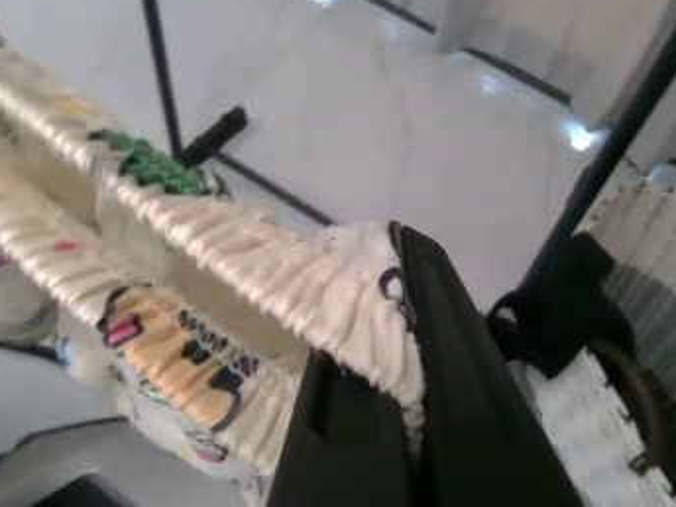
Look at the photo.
Q1. How distant is the spot at (x=356, y=24) from the spot at (x=525, y=335)? (Unit: inches) Leave out the unit.
A1. 47.0

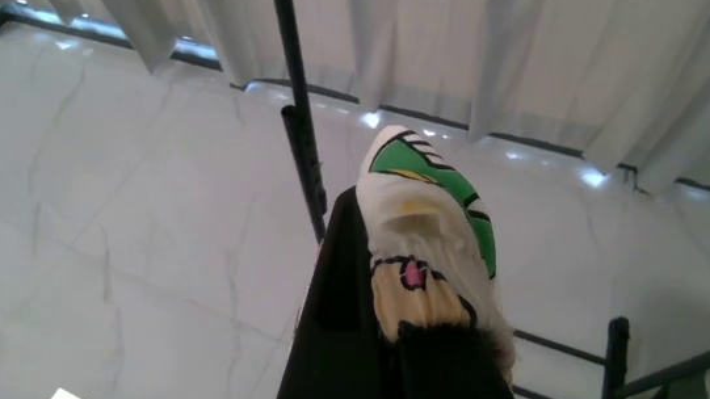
Q2. How distant is the spot at (x=261, y=330) from the spot at (x=689, y=183)? (Unit: inches) Leave out the unit.
A2. 53.5

